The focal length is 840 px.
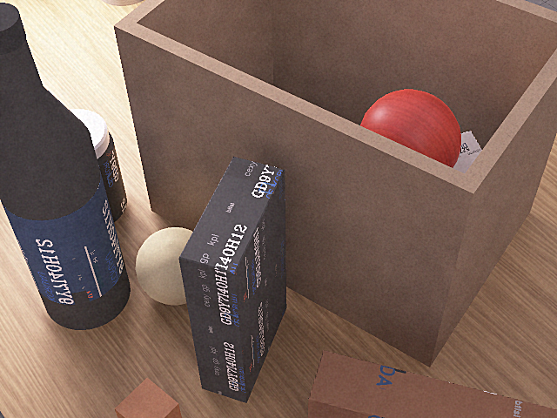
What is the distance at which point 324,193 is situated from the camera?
62.1cm

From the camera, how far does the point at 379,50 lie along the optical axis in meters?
0.758

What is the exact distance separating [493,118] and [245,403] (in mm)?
322

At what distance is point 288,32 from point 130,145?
19.9 centimetres

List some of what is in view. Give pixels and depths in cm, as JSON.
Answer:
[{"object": "ball", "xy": [163, 266], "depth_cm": 69.1}]

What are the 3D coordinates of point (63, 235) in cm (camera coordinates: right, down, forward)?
(-15.9, 2.0, 62.4)

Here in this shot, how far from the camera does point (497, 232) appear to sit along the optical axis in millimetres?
683

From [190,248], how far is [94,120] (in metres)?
0.238

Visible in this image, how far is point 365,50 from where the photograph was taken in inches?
30.26

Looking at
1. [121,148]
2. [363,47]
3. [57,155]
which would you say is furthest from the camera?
[121,148]

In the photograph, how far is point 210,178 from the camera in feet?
2.307

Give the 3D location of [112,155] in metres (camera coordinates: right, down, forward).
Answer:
(-0.147, -0.047, 0.745)

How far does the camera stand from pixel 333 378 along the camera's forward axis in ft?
1.961

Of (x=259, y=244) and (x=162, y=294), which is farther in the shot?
(x=162, y=294)

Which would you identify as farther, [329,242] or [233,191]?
[329,242]

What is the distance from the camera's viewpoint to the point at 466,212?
0.541m

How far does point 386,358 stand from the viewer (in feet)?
2.302

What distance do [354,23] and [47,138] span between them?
0.314 meters
